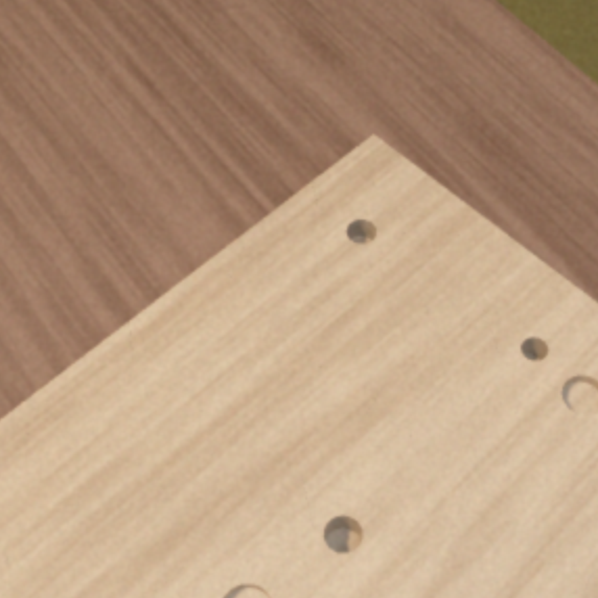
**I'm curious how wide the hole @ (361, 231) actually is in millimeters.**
9 millimeters

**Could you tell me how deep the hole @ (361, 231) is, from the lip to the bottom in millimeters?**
8 millimeters

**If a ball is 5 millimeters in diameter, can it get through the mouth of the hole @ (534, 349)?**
yes

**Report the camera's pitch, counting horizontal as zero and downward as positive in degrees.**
57°

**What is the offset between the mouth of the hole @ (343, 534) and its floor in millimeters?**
9 millimeters

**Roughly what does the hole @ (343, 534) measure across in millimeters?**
10 millimeters

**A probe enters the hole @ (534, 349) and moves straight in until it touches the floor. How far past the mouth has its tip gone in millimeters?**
9 millimeters

